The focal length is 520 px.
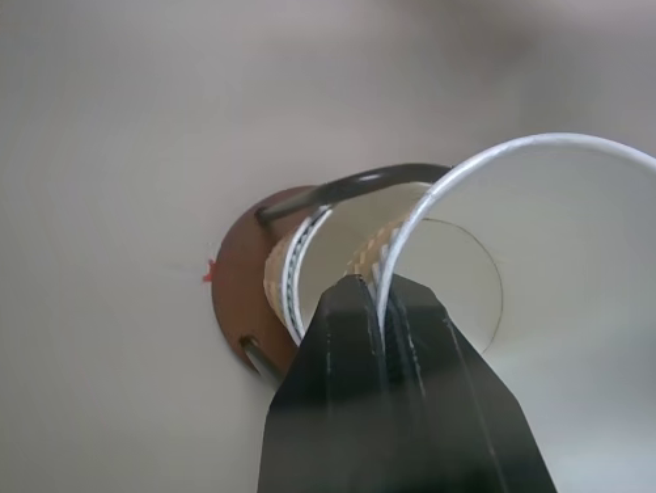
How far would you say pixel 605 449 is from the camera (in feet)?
0.323

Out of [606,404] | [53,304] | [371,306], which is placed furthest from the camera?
[53,304]

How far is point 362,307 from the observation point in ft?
0.254

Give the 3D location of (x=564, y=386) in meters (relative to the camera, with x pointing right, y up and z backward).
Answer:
(0.053, -0.031, -0.117)

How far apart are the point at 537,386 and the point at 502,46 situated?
253 millimetres

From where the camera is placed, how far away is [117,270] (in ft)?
0.813

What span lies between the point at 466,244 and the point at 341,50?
0.566 ft

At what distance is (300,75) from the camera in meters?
0.278

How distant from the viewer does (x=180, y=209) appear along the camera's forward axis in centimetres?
25.7

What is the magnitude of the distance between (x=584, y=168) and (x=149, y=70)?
22.9cm

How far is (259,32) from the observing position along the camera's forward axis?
272 millimetres

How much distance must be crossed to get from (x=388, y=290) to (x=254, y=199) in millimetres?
196

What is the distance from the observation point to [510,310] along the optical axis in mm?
148

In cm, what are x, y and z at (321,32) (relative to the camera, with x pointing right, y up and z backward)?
(-0.4, 11.8, -28.2)

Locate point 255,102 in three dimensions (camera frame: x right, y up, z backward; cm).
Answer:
(-3.8, 7.5, -27.0)

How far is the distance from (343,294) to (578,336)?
66 mm

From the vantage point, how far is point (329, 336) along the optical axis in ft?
0.233

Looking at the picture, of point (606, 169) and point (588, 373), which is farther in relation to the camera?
point (588, 373)

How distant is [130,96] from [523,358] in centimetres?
21.4

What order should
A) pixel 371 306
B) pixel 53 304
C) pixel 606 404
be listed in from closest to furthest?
pixel 371 306
pixel 606 404
pixel 53 304

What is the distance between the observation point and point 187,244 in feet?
0.846

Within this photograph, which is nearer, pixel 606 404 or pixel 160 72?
pixel 606 404

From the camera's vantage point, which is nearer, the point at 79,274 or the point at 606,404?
the point at 606,404
